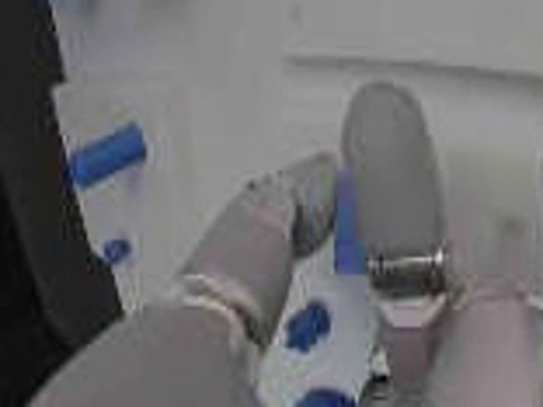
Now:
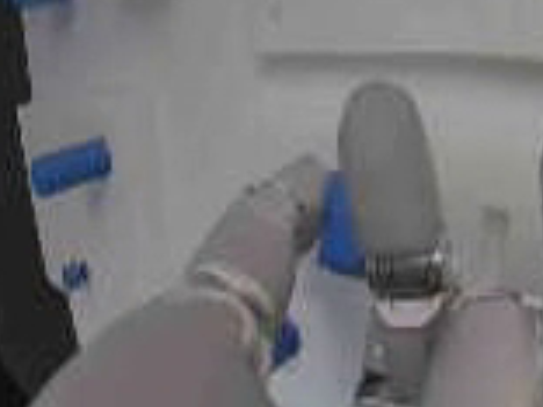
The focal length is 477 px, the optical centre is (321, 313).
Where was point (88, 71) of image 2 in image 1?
[119, 57]
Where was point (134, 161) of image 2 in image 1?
[168, 148]
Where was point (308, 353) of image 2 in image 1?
[337, 333]
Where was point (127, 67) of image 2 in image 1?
[156, 56]
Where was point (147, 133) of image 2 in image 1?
[180, 123]
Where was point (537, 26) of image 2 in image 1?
out of view
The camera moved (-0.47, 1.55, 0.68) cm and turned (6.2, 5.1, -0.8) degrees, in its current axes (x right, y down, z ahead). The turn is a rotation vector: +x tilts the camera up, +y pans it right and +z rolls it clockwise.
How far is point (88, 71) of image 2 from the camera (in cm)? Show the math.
Same point in image 1: (119, 57)
Lens distortion: too large to triangulate
Estimated depth ~ 22.0 cm
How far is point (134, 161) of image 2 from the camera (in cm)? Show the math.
Same point in image 1: (168, 148)
Lens distortion: too large to triangulate
Estimated depth ~ 19.9 cm
